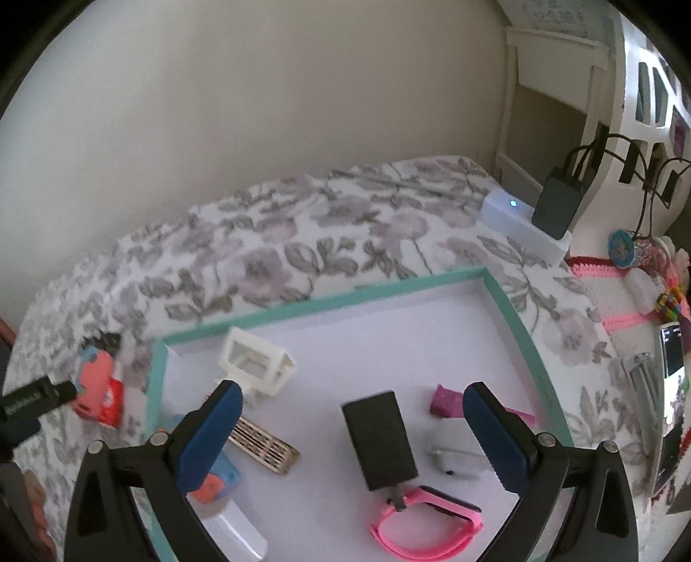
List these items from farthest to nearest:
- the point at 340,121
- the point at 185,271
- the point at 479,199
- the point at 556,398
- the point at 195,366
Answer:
1. the point at 340,121
2. the point at 479,199
3. the point at 185,271
4. the point at 195,366
5. the point at 556,398

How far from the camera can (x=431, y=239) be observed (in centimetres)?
26.6

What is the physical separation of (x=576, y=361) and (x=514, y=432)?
181mm

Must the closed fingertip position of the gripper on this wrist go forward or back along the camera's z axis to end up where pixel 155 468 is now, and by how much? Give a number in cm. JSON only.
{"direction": "back", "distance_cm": 8.2}

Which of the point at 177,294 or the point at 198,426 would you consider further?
the point at 177,294

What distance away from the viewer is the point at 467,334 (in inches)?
7.80

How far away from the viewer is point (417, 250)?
25.8 cm

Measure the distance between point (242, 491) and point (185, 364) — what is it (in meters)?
0.12

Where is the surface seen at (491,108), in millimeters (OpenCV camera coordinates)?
(267, -372, 347)

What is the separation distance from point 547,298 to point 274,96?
458mm

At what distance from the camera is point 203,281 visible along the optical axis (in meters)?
0.26

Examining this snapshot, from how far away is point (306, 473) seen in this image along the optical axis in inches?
5.89

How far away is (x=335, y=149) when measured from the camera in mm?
395

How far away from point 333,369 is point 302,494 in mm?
95

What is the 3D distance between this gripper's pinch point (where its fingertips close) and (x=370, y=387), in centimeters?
5.9

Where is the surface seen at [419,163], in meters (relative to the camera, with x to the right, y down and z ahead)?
(0.111, -0.228, 0.377)

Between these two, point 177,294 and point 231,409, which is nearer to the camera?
point 231,409

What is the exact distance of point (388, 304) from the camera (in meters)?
0.21

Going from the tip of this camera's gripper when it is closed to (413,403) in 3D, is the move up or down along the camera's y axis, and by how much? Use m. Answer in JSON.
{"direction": "down", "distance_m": 0.032}

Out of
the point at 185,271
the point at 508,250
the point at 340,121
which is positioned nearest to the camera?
the point at 508,250

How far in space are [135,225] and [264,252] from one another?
1.280 feet

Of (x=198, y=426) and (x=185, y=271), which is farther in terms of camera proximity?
(x=185, y=271)

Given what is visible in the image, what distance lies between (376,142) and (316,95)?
0.13 meters

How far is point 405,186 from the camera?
1.099 feet

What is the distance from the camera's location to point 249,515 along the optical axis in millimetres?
131

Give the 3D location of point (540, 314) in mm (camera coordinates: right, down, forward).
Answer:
(177, 9, 202)

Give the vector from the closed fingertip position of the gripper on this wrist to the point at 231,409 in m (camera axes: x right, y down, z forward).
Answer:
(-0.047, 0.004, -0.040)
